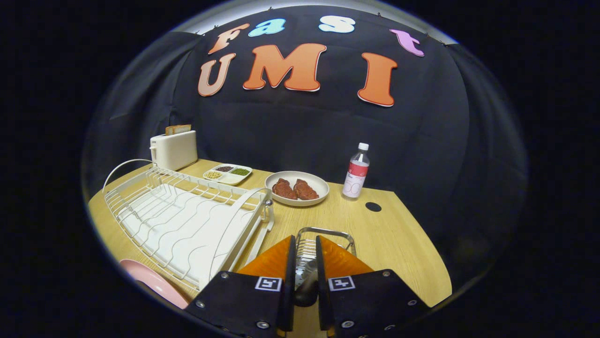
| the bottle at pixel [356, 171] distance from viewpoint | 41 cm |
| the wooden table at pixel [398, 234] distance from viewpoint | 29 cm |
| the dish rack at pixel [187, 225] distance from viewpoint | 21 cm |
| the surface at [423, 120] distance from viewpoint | 45 cm |
